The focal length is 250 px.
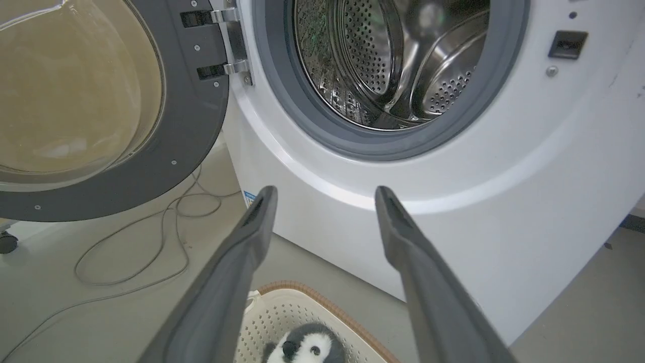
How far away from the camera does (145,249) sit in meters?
0.67

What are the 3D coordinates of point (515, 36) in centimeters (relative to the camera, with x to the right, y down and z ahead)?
(17.0, -12.7, 21.1)

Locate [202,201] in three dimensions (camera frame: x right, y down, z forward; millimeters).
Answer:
(-404, 76, 832)

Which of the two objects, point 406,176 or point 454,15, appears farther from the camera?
point 454,15

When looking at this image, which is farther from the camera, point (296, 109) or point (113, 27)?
point (296, 109)

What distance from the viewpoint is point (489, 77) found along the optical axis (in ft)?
0.78

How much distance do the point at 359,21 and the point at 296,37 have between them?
32.1 centimetres

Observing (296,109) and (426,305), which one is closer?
(426,305)

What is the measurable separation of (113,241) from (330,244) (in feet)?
2.16

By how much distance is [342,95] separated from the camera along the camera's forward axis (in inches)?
27.95

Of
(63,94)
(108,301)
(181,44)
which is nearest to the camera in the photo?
(63,94)

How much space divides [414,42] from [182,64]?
510 mm

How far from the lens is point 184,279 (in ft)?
1.92

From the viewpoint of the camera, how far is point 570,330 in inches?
17.30

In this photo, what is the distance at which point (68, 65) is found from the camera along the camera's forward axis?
0.25 metres

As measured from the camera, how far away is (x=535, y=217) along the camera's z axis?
262 millimetres

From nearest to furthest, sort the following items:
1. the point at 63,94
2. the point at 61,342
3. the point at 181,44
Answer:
the point at 63,94
the point at 181,44
the point at 61,342

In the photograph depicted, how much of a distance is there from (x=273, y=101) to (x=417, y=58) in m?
0.40

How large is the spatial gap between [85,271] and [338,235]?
0.68 metres

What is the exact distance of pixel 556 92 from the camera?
21.4cm

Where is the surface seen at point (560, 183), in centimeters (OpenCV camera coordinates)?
(23.2, 0.4, 23.3)

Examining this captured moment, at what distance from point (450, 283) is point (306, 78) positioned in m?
0.44

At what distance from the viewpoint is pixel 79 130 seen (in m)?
0.28
